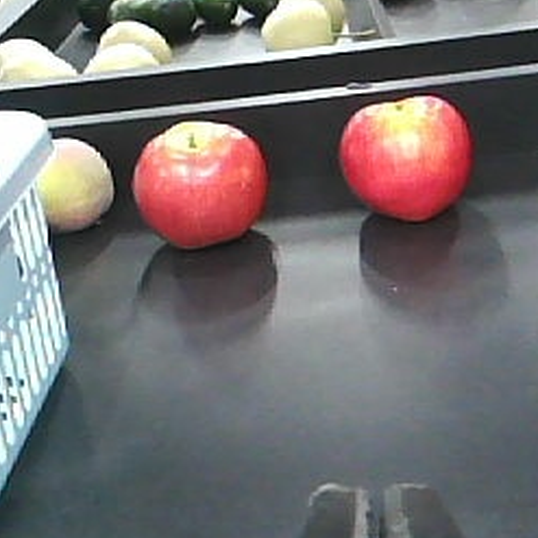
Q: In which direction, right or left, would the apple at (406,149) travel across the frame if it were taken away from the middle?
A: right
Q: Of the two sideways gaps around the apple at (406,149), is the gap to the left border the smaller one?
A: no
